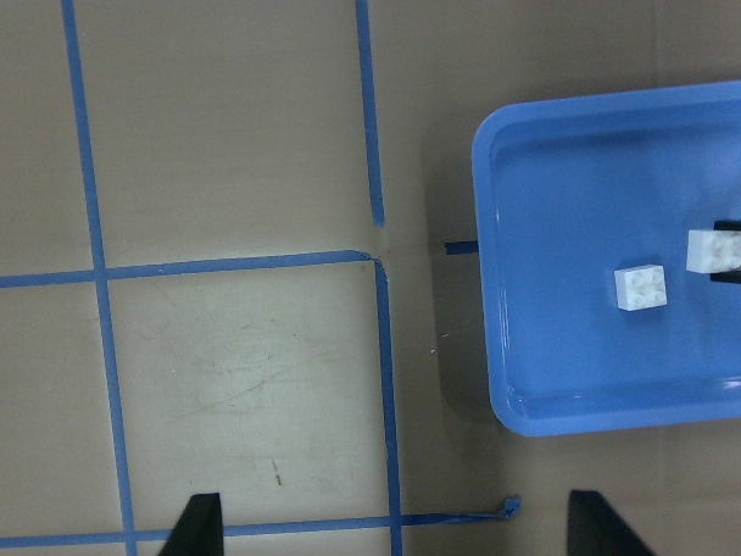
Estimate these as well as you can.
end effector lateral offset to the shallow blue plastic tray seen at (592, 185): Right 18.5 centimeters
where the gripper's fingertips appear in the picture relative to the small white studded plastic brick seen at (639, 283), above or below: Below
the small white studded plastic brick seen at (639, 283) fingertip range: 37.9 centimeters
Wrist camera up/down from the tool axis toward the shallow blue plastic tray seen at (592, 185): Up
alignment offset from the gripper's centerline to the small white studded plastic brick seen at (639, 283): Right 21.8 centimeters and up 3.2 centimeters
